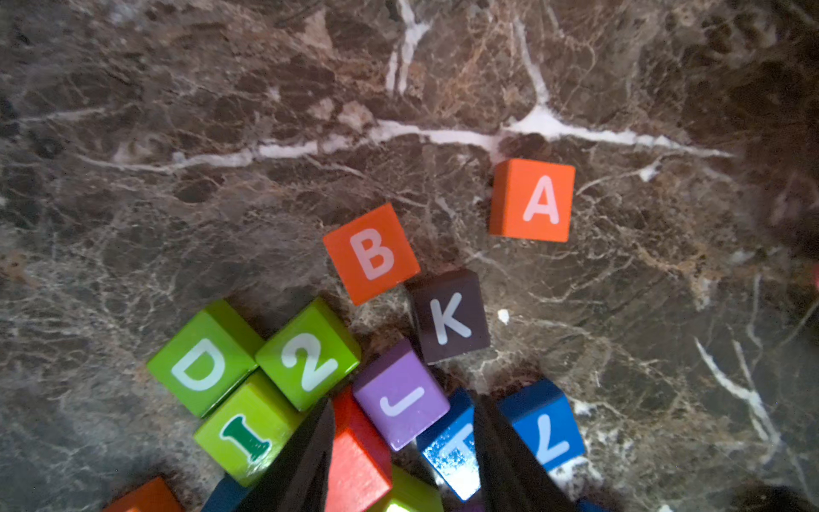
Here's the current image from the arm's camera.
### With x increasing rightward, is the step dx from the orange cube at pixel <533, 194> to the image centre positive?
no

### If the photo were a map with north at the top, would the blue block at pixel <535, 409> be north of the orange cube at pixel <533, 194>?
no

